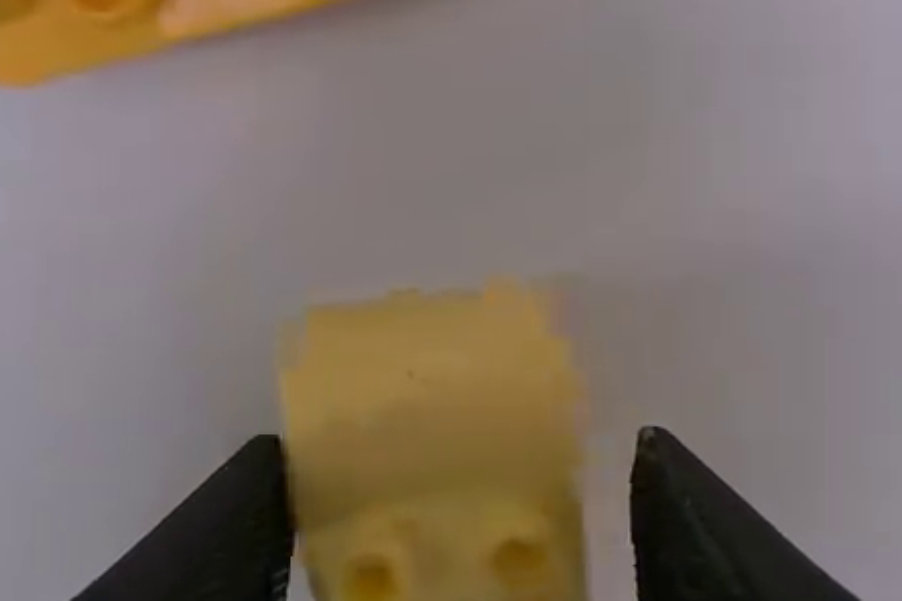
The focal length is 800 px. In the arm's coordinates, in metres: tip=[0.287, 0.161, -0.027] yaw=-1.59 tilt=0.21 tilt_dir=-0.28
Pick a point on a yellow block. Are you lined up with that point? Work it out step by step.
Yellow block: at (437, 421)
Where the gripper would land: (461, 475)
Gap right in the image ≈ -0.003 m
Gap up in the image ≈ 0.013 m
Image right, in the arm's axes = (cos(yaw), sin(yaw)) = (cos(-1.59), sin(-1.59)) = (-0.019, -1.000)
Image up, in the arm's axes = (-sin(yaw), cos(yaw)) = (1.000, -0.019)
Move = gap right × image right + gap up × image up = -0.003 × (-0.019, -1.000) + 0.013 × (1.000, -0.019) = (0.013, 0.003) m
New position = tip + move = (0.287, 0.161) + (0.013, 0.003) = (0.300, 0.164) m
Length of the move = √(0.013² + 0.003²) = 0.013 m
Lined up (within 0.02 m)? 0.013 < 0.02, so yes
